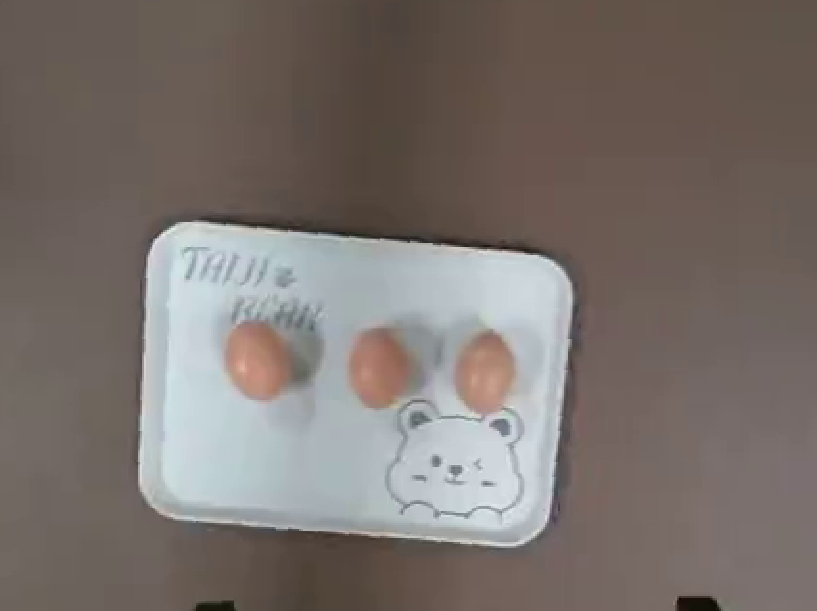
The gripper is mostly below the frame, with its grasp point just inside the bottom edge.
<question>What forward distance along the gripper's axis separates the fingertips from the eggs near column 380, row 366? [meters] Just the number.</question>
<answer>0.370</answer>
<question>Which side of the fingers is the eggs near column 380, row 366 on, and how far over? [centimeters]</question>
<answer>left 8.0</answer>
